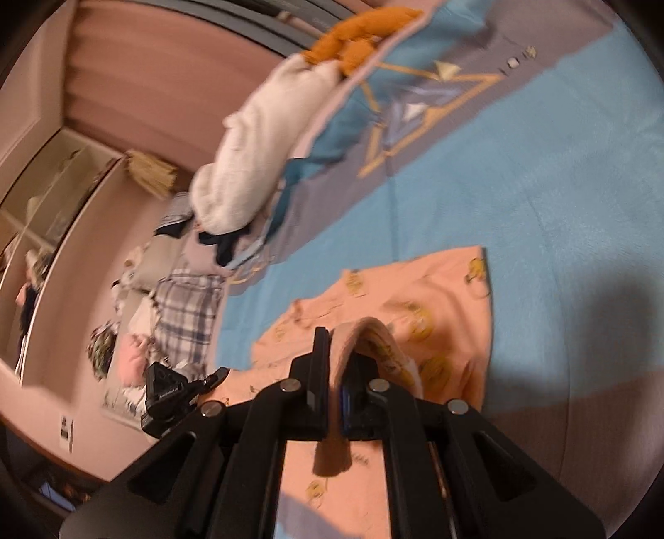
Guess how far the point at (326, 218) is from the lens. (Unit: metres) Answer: 0.388 m
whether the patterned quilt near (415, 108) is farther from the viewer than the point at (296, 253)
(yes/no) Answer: No
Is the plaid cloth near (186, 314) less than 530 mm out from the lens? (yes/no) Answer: No
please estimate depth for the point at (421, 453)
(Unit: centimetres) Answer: 4.7 cm
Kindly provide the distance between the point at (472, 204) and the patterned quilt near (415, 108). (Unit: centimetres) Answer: 21.0 cm
